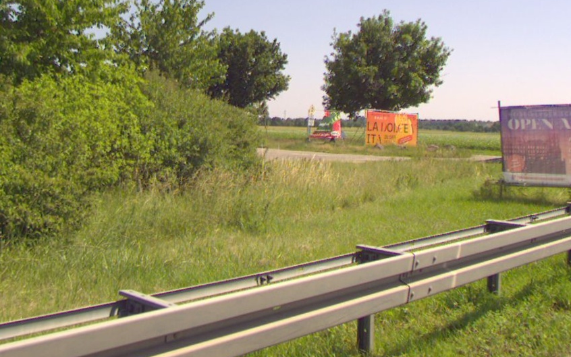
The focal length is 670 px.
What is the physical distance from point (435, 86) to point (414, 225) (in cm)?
4813

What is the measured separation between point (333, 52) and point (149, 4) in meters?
38.9

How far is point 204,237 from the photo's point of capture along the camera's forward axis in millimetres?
9577

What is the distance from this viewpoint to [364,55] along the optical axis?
2247 inches

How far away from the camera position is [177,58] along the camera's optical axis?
70.7 ft

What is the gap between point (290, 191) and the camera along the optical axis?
42.5 ft

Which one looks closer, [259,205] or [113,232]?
[113,232]

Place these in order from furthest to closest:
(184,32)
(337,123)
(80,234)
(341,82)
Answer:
(341,82) → (337,123) → (184,32) → (80,234)

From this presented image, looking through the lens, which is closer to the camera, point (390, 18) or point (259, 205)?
point (259, 205)

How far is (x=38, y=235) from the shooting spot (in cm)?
809

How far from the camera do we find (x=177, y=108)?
15085mm

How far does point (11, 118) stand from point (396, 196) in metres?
10.6

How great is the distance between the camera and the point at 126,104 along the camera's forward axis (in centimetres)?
1348

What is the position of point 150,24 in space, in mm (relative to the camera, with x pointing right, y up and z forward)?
(-4296, 4730, 20850)

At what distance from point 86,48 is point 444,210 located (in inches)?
308

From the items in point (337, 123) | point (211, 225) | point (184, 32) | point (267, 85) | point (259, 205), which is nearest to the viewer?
point (211, 225)

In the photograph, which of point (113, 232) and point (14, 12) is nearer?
point (113, 232)

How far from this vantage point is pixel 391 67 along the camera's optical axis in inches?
2290

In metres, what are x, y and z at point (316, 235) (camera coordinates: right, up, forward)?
(0.44, -0.83, 10.59)

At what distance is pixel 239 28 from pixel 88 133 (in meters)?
67.9

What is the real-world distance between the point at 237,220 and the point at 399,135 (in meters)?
42.6

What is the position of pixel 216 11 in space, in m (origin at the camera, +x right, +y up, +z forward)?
(-2.33, 5.47, 22.55)

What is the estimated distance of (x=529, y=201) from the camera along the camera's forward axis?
1569 cm
